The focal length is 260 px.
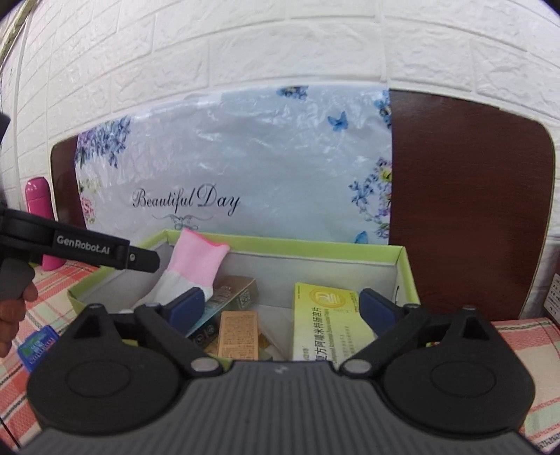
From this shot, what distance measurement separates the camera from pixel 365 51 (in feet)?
0.697

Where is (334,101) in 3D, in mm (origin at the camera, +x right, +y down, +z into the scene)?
(50, -116, 218)

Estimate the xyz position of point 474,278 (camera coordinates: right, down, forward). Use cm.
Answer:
(21.1, 5.6, 22.2)

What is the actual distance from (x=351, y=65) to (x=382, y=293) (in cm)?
23.4

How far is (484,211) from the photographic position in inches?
7.96

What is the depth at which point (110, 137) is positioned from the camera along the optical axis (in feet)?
0.998

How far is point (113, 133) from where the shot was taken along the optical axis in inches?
11.85

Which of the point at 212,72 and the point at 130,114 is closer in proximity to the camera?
the point at 212,72

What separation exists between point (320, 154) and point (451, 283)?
0.195 meters

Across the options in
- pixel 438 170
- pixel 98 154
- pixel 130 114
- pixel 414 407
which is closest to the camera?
pixel 414 407

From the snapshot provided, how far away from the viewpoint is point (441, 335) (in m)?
0.071

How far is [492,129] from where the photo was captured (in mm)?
178

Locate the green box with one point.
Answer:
[406, 270]

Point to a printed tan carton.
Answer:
[239,335]

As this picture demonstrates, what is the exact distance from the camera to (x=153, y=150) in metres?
0.288

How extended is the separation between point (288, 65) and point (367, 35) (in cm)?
9.3

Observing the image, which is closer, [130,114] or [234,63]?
[234,63]

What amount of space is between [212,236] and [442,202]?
243 millimetres

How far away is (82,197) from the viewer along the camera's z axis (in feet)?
1.174
